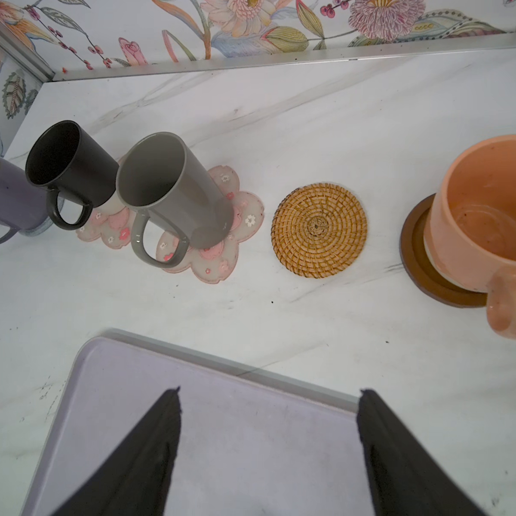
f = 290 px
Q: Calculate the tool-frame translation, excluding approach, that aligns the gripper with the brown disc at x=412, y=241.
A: 14.1 centimeters right, then 3.4 centimeters down.
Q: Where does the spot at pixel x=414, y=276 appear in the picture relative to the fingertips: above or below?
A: Above.
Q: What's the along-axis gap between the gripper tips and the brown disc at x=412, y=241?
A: About 19.6 centimeters.
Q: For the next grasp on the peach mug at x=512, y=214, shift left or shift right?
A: Right.
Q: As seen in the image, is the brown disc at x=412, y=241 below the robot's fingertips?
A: No.
